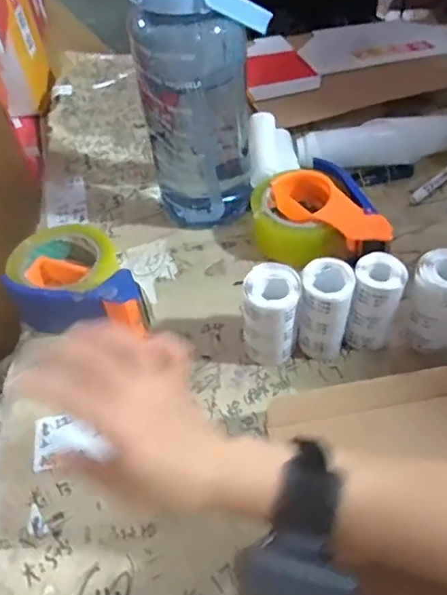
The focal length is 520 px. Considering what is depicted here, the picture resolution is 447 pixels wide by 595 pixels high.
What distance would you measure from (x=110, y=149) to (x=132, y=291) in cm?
34.5

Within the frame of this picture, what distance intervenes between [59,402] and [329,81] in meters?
0.74

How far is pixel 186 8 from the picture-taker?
0.45 m

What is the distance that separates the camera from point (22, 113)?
0.88m

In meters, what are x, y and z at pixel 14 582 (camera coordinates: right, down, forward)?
(-0.157, 0.215, 0.389)

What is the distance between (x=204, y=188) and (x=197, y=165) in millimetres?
30

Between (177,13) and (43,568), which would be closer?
(43,568)

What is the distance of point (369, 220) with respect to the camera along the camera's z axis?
539 millimetres

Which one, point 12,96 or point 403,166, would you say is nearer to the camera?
point 403,166

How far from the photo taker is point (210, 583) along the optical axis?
390 mm

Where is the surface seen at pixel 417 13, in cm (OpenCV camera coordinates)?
(57.5, -84.3, 157.5)

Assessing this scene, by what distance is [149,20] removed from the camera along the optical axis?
0.48m

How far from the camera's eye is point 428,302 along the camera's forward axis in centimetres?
45.0

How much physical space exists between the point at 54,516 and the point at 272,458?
213 mm

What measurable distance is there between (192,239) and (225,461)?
350mm

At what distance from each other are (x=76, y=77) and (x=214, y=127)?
47.1 cm

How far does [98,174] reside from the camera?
72.5cm

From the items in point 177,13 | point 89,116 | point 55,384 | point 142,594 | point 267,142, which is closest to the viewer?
point 55,384

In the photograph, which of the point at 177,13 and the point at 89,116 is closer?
the point at 177,13

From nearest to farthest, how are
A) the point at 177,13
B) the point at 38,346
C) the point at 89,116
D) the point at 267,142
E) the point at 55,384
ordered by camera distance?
the point at 55,384 → the point at 177,13 → the point at 38,346 → the point at 267,142 → the point at 89,116

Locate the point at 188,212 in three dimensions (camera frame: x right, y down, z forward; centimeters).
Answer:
(-4.1, -10.0, 61.9)

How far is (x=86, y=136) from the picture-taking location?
0.79 meters

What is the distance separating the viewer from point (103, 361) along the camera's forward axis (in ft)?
1.06
